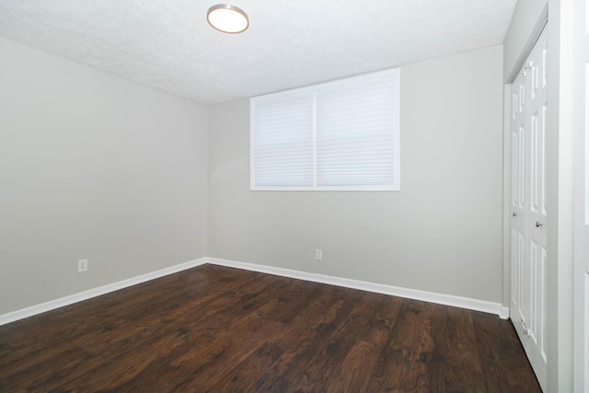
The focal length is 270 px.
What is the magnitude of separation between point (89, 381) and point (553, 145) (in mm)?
2898

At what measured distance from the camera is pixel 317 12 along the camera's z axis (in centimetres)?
212

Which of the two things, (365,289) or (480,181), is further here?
(365,289)

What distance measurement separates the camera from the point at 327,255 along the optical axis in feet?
11.4

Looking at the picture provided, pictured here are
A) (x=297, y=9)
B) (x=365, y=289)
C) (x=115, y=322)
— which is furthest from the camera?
(x=365, y=289)

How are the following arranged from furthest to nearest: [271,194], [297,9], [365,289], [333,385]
[271,194] > [365,289] > [297,9] > [333,385]

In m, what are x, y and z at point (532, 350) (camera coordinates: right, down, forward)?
(1.56, 1.01, 1.79)

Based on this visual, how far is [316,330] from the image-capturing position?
7.56 ft

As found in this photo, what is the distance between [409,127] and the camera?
9.77 feet

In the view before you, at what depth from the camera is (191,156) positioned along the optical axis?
4.22 meters

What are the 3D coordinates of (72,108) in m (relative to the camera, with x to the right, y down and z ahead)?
(-2.34, -0.93, 2.87)

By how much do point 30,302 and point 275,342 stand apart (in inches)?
95.1

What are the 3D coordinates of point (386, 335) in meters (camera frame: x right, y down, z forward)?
(0.74, 1.13, 2.22)

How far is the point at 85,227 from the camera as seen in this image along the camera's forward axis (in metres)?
2.99

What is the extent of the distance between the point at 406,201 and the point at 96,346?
122 inches

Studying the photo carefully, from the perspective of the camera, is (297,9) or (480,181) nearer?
(297,9)

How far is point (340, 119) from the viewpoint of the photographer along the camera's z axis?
11.1 ft

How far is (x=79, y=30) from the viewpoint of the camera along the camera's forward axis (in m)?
2.34

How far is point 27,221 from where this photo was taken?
2.57 m

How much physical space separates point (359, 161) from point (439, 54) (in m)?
1.33

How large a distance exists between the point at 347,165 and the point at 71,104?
10.1ft

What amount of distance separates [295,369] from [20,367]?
1.85 meters

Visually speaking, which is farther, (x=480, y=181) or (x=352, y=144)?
(x=352, y=144)
